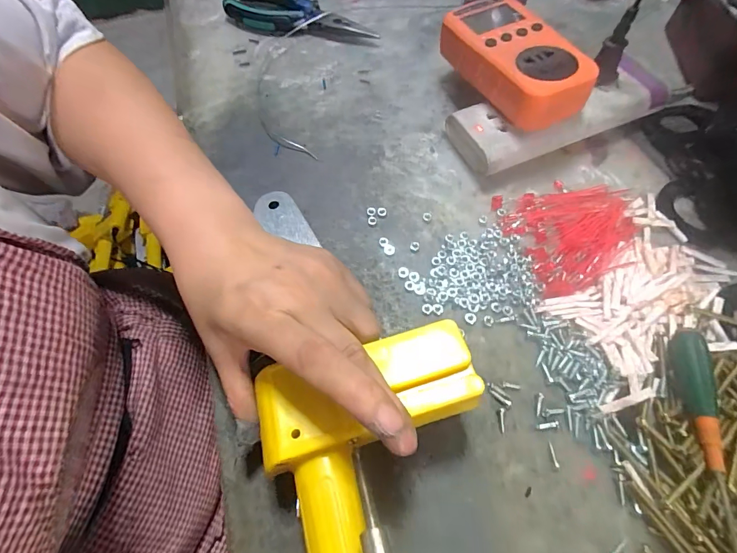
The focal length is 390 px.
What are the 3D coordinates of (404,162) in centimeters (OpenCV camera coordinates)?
(2.9, -9.4, 32.2)

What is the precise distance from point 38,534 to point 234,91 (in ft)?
1.10

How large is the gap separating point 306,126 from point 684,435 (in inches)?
13.35

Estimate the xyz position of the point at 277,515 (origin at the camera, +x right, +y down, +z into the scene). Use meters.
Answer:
(-0.050, 0.131, 0.219)

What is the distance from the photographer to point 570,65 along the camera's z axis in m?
0.28

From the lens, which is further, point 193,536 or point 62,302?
point 193,536

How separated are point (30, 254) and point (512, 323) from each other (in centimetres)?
28.4

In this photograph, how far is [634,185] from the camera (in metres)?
0.31

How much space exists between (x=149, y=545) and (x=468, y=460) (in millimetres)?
249

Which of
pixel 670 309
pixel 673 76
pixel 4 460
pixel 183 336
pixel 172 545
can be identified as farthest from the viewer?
pixel 673 76

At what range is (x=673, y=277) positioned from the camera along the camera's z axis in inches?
10.49

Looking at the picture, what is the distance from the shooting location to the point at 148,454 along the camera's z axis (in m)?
0.30

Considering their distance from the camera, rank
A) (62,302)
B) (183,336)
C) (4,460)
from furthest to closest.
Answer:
(183,336) > (62,302) > (4,460)

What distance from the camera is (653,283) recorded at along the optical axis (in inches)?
10.40

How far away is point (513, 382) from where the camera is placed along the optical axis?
0.804 feet

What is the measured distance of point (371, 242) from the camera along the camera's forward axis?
0.29 meters

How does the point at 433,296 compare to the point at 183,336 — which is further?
the point at 183,336

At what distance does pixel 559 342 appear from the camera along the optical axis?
25.4cm

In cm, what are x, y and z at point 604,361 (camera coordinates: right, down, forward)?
(14.7, 5.2, 24.5)

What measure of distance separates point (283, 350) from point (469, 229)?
0.595ft

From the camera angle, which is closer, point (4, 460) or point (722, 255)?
point (4, 460)

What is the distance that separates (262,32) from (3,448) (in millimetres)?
385

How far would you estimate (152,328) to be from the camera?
354 millimetres
